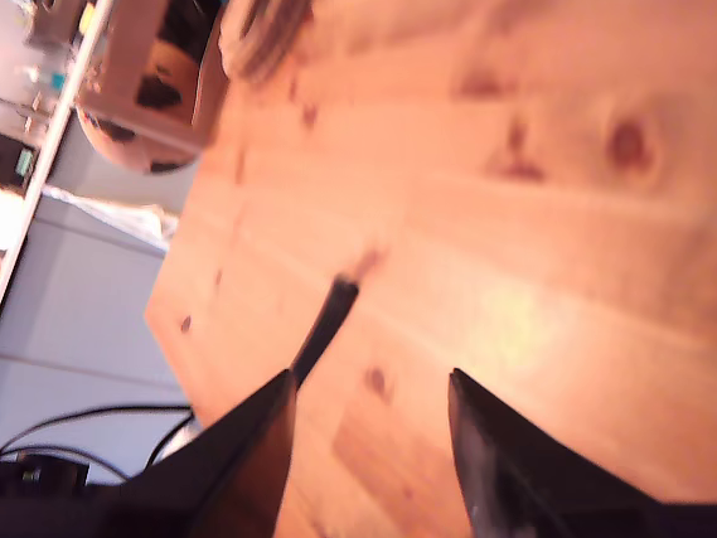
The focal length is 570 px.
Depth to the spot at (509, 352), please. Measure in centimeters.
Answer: 27.0
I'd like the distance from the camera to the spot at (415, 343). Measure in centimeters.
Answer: 32.7
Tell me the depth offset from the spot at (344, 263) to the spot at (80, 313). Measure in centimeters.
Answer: 150.5
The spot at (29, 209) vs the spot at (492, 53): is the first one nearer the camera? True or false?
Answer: false
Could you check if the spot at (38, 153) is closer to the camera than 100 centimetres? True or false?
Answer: false
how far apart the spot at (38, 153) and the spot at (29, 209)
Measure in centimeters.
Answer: 36.5
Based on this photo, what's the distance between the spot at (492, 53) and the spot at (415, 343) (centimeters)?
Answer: 18.2
